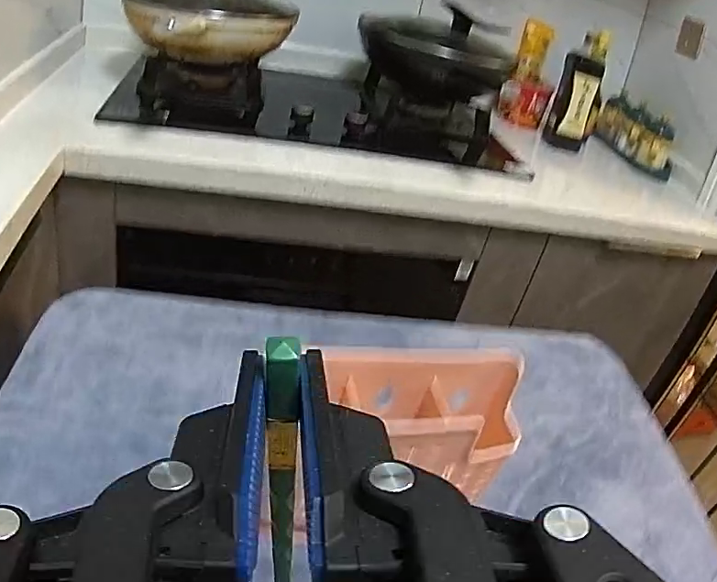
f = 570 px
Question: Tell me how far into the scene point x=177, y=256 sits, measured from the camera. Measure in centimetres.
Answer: 85 centimetres.

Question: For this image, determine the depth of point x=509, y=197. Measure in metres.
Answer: Point x=509, y=197 sits about 0.89 metres away.

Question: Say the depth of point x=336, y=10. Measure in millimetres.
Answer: 1191 millimetres or so.

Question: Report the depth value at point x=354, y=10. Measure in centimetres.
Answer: I'd say 120 centimetres.

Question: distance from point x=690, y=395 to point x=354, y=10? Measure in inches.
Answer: That's roughly 49 inches.

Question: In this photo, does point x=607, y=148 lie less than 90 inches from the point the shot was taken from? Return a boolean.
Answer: true

